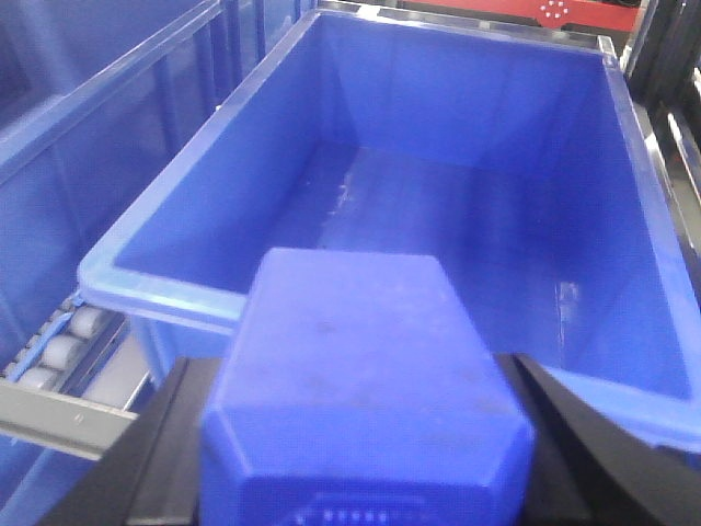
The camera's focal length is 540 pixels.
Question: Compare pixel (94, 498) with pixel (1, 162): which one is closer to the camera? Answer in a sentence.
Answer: Of pixel (94, 498) and pixel (1, 162), the shallower in depth is pixel (94, 498).

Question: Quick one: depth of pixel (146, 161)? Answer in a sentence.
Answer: The camera depth at pixel (146, 161) is 59.9cm.

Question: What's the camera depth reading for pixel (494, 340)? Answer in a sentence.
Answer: Pixel (494, 340) lies at roughly 49.7cm from the camera.

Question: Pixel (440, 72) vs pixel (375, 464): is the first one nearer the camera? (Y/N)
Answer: N

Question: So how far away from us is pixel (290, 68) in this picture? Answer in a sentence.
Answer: In camera coordinates, pixel (290, 68) has a depth of 57.4cm.

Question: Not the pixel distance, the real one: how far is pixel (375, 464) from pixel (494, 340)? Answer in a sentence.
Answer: Measured in 3D, the distance from pixel (375, 464) to pixel (494, 340) is 45.8cm.

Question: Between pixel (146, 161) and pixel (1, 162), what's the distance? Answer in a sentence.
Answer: The real-world distance between pixel (146, 161) and pixel (1, 162) is approximately 20.3cm.

